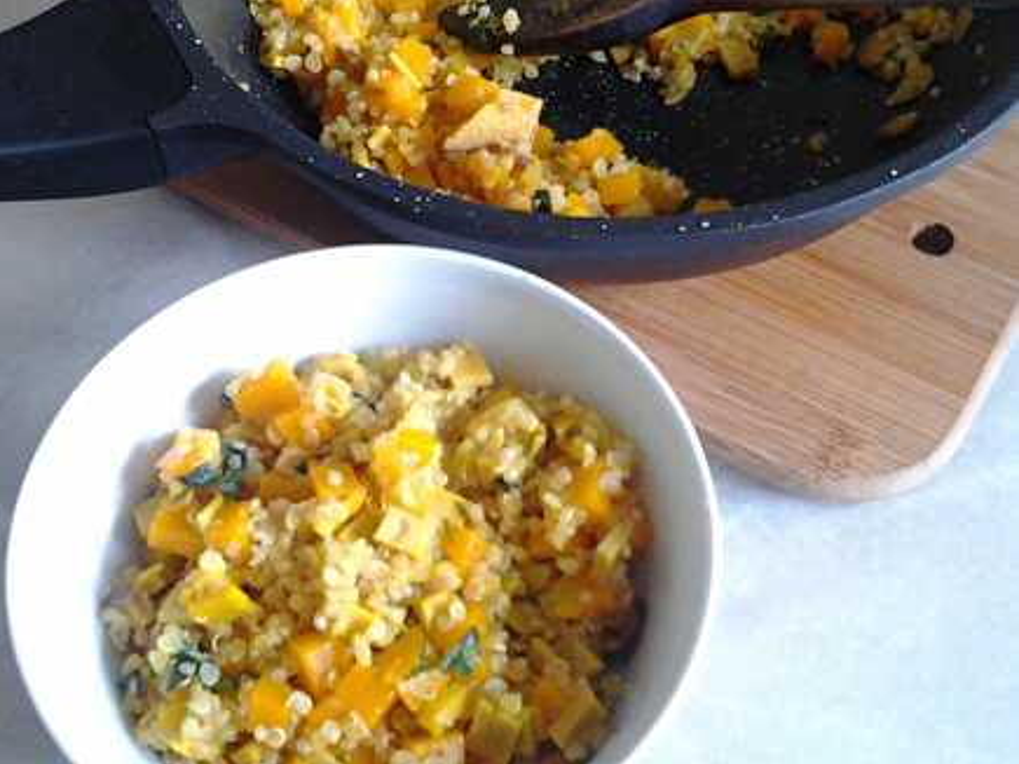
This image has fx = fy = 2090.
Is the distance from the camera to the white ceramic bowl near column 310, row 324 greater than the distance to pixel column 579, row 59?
Nope.
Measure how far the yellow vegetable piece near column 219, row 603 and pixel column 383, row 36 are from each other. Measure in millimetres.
192 millimetres.
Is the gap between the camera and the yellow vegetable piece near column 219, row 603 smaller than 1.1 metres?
Yep.
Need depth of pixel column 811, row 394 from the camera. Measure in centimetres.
54.7 centimetres.
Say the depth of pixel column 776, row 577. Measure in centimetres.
53.4 centimetres.
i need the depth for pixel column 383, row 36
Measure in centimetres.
58.6 centimetres.
